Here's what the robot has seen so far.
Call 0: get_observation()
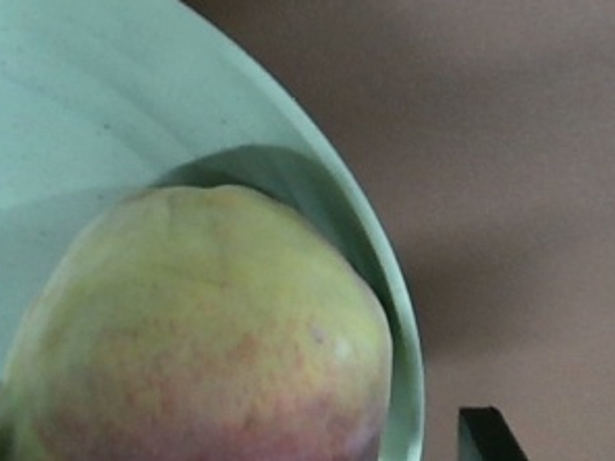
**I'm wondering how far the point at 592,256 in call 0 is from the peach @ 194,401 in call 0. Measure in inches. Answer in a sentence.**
The distance is about 4.1 in.

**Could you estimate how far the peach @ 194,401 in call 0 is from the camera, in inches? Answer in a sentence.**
It's roughly 5.1 in from the lens.

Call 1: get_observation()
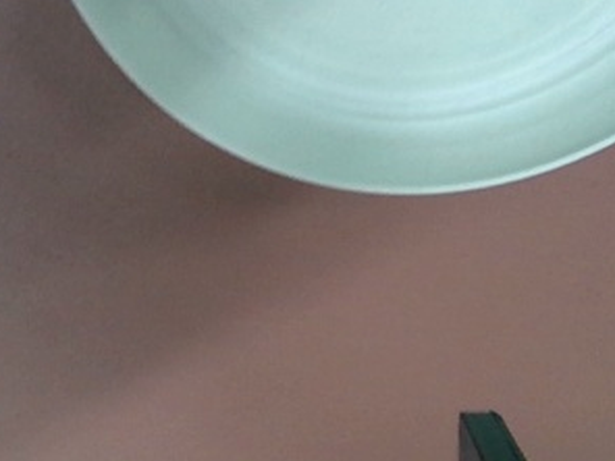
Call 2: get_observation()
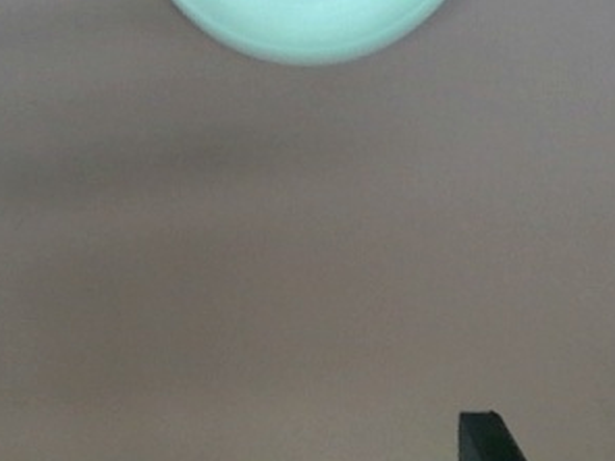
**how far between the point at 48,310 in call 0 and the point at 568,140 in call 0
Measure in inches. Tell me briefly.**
~4.4 in

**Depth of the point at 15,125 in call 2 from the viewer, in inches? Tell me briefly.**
About 22.8 in from the camera.

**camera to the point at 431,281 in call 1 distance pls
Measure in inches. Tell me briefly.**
13.3 in from the camera.

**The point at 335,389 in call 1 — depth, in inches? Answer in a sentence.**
I'd estimate 14.8 in.

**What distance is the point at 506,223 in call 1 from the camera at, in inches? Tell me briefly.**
About 12.5 in from the camera.

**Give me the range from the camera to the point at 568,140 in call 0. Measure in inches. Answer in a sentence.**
The point at 568,140 in call 0 sits about 6.8 in away.

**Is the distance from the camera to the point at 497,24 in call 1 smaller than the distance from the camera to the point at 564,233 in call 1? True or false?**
True

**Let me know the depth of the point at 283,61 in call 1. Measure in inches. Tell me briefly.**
Roughly 10.2 in from the viewpoint.

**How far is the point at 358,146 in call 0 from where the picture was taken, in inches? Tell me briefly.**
Somewhere near 6.8 in.

